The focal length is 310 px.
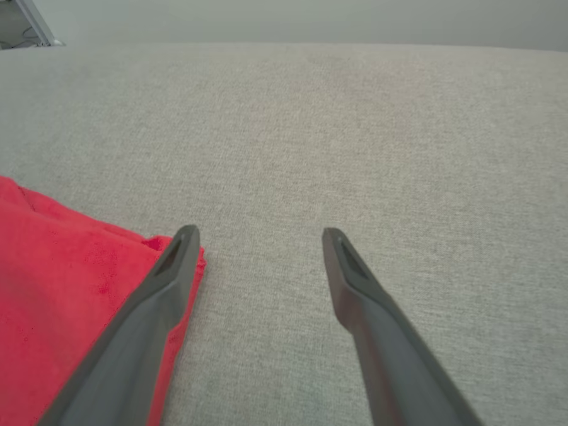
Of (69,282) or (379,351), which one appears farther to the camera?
(69,282)

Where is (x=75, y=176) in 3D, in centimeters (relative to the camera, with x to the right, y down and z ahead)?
(-18.5, -3.3, 25.3)

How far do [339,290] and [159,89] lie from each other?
0.319 metres

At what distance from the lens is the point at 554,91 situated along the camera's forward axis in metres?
0.310

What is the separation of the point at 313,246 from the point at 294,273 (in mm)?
24

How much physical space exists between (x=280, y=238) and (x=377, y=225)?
0.220ft

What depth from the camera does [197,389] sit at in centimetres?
17.3

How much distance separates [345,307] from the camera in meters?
0.088

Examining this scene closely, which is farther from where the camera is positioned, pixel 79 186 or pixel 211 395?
pixel 79 186

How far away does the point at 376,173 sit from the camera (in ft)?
0.806

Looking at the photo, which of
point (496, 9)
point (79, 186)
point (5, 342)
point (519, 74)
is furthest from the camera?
point (496, 9)

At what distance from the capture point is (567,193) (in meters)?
0.235

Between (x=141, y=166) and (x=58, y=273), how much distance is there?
0.115 meters

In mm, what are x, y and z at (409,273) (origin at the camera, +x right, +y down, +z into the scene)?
(78, 38, 203)

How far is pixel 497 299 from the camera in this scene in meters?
0.194

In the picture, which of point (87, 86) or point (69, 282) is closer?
point (69, 282)

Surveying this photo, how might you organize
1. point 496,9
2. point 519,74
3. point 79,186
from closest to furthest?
point 79,186 < point 519,74 < point 496,9

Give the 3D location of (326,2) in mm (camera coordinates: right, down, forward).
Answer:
(72, -358, 521)

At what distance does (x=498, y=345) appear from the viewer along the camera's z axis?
18.1 cm

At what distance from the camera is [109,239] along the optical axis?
7.16 inches

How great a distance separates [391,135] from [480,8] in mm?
387

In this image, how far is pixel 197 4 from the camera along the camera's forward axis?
1.853 feet

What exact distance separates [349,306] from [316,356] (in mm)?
109
